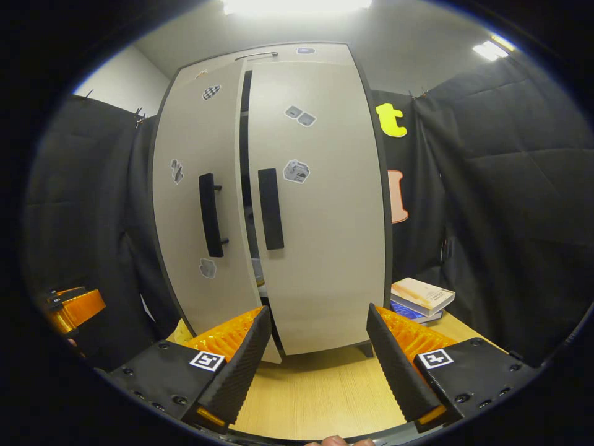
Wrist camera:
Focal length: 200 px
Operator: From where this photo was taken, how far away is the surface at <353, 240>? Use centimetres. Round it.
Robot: 36 cm
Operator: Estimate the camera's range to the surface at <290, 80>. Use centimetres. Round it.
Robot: 31 cm
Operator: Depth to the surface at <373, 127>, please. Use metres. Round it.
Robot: 0.35 m
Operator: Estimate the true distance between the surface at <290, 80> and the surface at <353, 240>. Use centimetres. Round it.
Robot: 40 cm
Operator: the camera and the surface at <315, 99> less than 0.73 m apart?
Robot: yes
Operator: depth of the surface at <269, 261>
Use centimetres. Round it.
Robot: 34 cm
